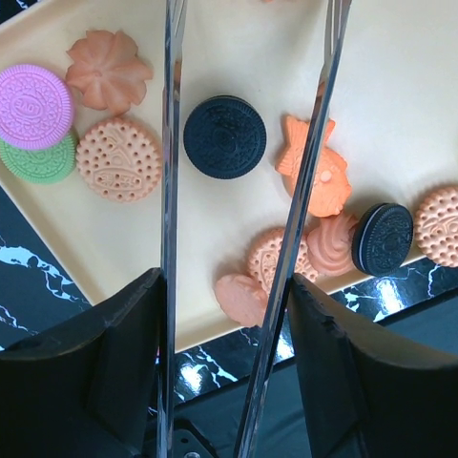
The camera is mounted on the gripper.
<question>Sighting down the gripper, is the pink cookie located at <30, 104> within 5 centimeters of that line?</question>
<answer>nope</answer>
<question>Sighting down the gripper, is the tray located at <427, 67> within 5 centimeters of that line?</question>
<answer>nope</answer>
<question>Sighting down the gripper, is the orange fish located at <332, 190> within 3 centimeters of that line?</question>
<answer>nope</answer>
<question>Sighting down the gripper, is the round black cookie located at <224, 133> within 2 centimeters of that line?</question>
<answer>yep</answer>
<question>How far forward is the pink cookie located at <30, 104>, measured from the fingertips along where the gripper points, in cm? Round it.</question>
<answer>9 centimeters</answer>
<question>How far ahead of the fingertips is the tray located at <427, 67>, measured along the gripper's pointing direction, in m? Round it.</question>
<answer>0.12 meters</answer>
